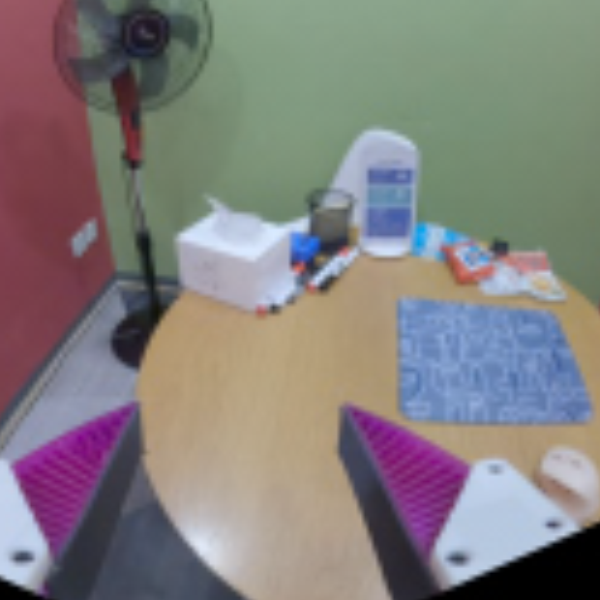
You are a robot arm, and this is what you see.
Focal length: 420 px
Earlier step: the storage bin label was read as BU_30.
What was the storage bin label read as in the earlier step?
The storage bin label was read as BU_30.
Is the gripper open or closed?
It is open.
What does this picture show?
A gripper with purple ribbed fingers reaches over a round wooden table holding a tissue box, markers, a white bottle-shaped object, small packets and a blue patterned mat, with a standing fan near the wall behind.
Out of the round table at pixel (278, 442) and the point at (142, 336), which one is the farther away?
the point at (142, 336)
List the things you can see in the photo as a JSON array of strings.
["round wooden table", "standing fan", "white tissue box", "markers", "dark mesh cup", "white bottle-shaped object with a blue label", "small colourful packets", "blue patterned mat", "pale pink rounded object", "wall socket", "gripper fingers"]
